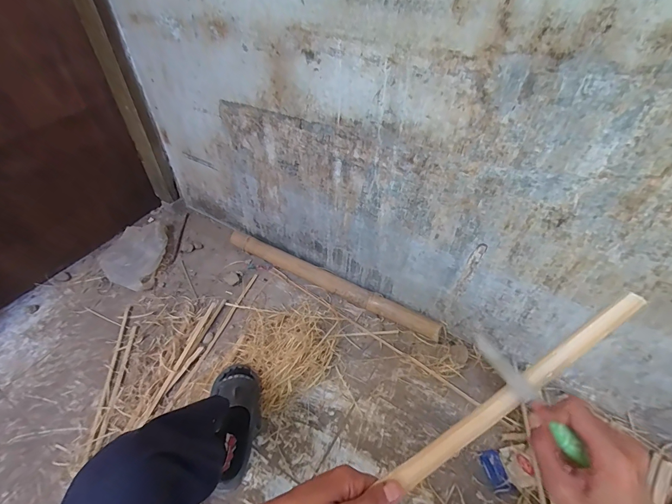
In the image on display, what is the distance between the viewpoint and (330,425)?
95.2 cm

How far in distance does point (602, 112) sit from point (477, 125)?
19.7 cm

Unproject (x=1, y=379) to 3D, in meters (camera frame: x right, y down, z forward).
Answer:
(-1.121, 0.427, 1.080)

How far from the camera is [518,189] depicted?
0.746 m

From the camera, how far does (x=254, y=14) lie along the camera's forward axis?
0.816 metres

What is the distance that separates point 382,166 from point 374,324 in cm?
55.7

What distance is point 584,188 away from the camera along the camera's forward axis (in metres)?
0.681

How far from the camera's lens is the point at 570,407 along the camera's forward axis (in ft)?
1.069

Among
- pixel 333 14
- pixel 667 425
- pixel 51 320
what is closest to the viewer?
pixel 333 14

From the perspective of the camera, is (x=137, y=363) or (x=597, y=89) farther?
(x=137, y=363)

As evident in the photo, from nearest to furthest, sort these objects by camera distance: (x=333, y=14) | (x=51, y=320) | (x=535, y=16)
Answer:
(x=535, y=16) < (x=333, y=14) < (x=51, y=320)

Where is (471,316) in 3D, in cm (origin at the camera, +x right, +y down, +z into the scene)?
(41.2, 19.6, 106.6)

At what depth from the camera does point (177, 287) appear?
128.9 centimetres

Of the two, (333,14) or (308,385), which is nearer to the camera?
(333,14)

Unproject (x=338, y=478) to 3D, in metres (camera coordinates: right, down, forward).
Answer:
(0.001, 0.230, 0.347)

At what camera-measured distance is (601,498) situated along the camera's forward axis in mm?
300

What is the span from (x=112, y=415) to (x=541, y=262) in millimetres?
1215

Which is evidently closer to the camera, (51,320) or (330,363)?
(330,363)

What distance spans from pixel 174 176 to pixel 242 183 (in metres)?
0.478

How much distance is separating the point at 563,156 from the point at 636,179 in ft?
0.389

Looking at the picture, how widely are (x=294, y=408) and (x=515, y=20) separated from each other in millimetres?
1009

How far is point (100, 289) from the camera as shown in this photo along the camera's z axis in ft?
4.260

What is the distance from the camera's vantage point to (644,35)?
516mm
